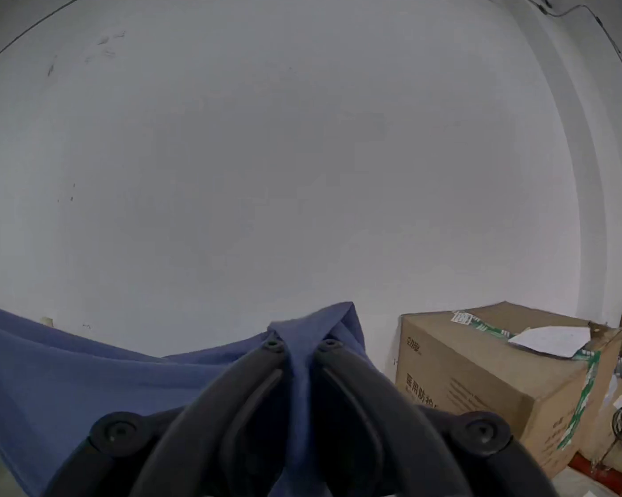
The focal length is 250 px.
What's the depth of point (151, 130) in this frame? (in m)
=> The z-distance from the camera to point (151, 130) is 0.776 meters.
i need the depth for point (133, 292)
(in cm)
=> The distance from the camera to point (133, 292) is 77.7 centimeters.
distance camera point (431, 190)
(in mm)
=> The camera is separated from point (431, 190) by 865 millimeters.
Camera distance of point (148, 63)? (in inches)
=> Point (148, 63) has a depth from the camera of 30.0 inches.
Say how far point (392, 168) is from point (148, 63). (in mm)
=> Point (392, 168) and point (148, 63) are 1168 millimeters apart.
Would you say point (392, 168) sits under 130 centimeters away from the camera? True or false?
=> true
